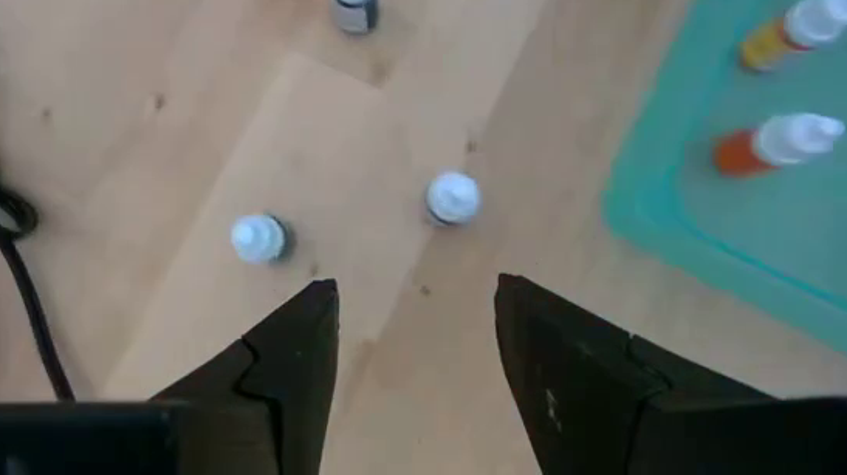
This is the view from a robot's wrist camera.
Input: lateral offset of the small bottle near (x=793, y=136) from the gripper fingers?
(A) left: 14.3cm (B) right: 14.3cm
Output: (B) right: 14.3cm
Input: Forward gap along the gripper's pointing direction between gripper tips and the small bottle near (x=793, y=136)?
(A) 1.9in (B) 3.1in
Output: (B) 3.1in
